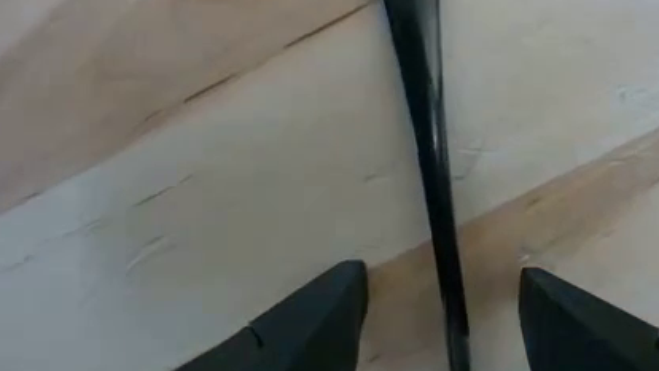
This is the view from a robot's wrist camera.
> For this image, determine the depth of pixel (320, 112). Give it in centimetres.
8.6 cm
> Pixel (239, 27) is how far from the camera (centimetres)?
8.4 cm
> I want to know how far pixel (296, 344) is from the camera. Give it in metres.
0.071 m
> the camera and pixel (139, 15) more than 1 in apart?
yes
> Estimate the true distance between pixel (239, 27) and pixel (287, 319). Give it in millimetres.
46 mm
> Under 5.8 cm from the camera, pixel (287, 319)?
no
